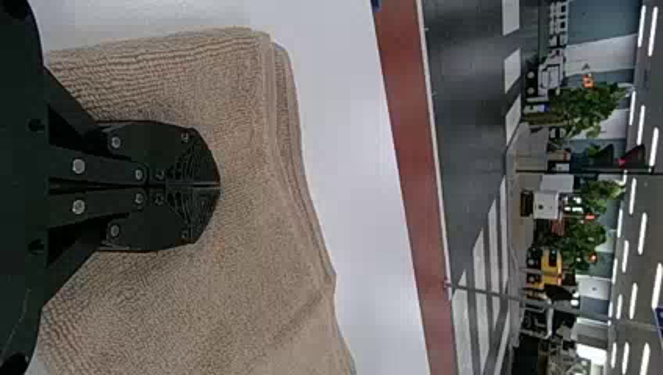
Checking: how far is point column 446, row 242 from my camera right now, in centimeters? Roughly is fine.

336

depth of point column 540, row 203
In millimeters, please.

6843

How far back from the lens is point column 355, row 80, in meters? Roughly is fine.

0.34

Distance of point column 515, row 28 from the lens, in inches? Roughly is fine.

251

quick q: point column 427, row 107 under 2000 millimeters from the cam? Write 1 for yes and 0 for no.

0

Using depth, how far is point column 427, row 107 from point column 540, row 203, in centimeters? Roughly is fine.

540

